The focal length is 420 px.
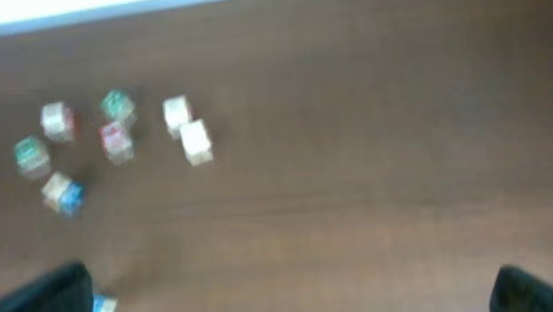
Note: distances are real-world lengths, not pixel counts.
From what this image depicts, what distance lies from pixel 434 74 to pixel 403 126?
98mm

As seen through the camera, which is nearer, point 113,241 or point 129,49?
point 113,241

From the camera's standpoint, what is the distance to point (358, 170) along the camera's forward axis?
21.55 inches

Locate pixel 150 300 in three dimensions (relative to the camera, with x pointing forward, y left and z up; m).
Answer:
(0.517, 0.150, -0.173)

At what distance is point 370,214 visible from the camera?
52.2cm

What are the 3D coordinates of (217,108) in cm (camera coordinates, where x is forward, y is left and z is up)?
(61.6, 8.5, 7.1)

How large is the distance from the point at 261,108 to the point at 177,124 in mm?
121

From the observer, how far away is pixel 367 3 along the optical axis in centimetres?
65.8

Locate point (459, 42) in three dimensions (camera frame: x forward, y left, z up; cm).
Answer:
(60.6, -27.3, 16.9)

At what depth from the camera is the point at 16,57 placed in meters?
0.711

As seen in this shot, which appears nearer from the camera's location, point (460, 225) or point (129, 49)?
point (460, 225)

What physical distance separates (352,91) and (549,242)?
30.8cm

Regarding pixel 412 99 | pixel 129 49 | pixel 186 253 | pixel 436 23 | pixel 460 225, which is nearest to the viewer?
pixel 460 225

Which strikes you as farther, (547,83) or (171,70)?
(171,70)

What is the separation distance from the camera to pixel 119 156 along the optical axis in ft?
1.985

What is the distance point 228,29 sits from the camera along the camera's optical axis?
675mm

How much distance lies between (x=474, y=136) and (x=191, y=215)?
0.386 m

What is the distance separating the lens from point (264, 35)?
2.162 feet

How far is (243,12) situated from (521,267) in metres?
0.537

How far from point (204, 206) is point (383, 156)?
24.3 centimetres

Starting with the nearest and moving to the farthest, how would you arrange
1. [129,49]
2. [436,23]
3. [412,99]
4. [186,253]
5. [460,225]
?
1. [460,225]
2. [186,253]
3. [412,99]
4. [436,23]
5. [129,49]

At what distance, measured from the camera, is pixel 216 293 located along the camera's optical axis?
0.510m

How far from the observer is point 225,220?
1.786 feet
